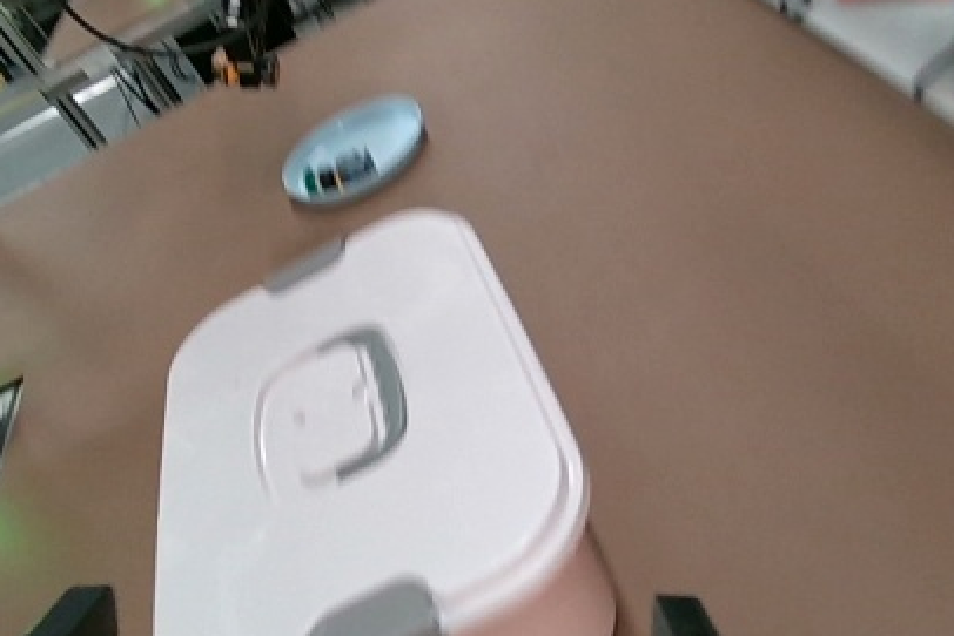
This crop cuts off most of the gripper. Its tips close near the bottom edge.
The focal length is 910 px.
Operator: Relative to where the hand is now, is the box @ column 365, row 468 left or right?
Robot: Left.
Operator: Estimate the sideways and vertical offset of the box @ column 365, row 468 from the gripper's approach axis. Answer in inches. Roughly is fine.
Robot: 1 in left, 3 in down.
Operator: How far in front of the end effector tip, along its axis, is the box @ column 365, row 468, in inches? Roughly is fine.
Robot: 12 in.
